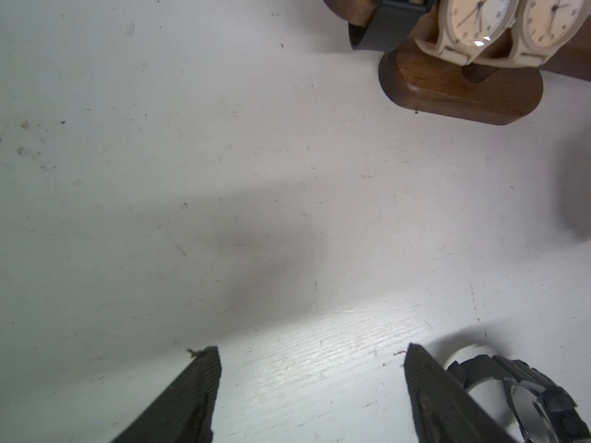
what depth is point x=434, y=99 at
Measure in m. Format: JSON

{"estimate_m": 0.169}

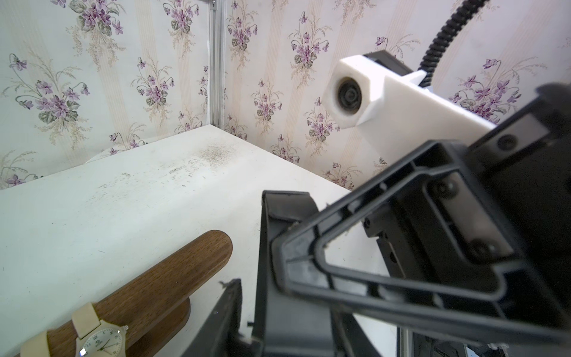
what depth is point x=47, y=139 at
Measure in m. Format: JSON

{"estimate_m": 0.423}

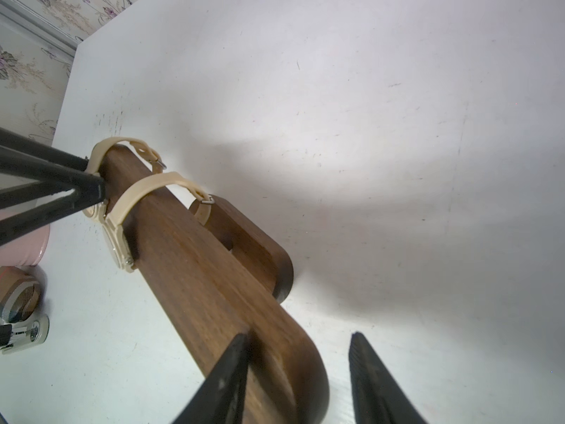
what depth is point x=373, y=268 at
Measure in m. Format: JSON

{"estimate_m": 0.160}

